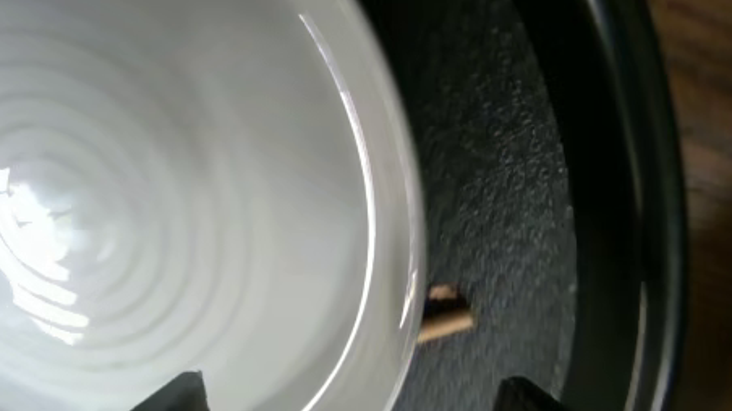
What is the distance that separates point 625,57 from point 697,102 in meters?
0.020

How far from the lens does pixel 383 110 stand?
112mm

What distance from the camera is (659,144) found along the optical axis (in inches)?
4.15

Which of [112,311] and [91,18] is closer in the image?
[91,18]

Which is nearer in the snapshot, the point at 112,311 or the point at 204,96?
the point at 204,96

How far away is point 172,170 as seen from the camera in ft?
0.413

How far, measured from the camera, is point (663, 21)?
10.2 cm

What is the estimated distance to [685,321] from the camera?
0.120 meters

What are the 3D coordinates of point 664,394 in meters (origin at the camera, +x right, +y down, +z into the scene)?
(0.070, 0.044, 0.124)

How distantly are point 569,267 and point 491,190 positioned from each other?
1.07 inches

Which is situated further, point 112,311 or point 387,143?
point 112,311

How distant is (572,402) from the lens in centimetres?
13.6

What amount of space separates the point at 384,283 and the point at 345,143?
0.120 ft

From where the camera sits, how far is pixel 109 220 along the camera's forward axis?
13.5cm

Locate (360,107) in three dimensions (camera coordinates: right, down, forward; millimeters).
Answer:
(-1, -21, 113)

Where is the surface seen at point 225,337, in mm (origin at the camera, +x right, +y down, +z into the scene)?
(-39, 37, 145)

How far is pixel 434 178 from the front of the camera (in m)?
0.120

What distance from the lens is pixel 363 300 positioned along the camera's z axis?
0.133m

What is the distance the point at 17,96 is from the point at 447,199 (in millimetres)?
104

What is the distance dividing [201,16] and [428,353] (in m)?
0.099

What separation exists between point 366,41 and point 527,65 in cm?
3.3
